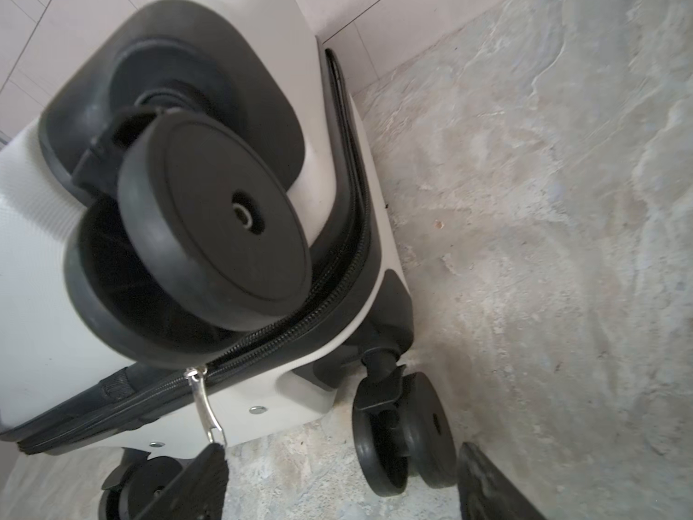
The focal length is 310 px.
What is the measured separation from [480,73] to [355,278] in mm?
339

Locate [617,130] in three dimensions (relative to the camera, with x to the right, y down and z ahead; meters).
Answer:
(0.201, -0.089, 0.248)

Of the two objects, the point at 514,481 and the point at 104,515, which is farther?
the point at 104,515

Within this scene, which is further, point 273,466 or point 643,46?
point 643,46

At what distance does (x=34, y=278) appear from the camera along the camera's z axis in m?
0.115

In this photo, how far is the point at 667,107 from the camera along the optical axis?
0.781 feet

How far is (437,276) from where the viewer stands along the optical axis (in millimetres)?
259

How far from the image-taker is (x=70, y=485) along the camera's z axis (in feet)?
1.242

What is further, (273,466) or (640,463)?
(273,466)

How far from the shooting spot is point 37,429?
0.571ft

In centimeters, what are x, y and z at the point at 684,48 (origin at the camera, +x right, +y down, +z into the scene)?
(25.1, -14.7, 25.7)

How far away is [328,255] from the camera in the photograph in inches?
5.45

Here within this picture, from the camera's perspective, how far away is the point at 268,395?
6.96 inches

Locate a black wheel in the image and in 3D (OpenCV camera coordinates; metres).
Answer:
(411, 440), at (0.033, 0.087, 0.155)

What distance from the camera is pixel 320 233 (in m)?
0.138

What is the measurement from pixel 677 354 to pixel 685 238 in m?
0.068

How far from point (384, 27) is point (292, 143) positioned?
45.3 centimetres

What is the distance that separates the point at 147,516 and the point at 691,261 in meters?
0.269
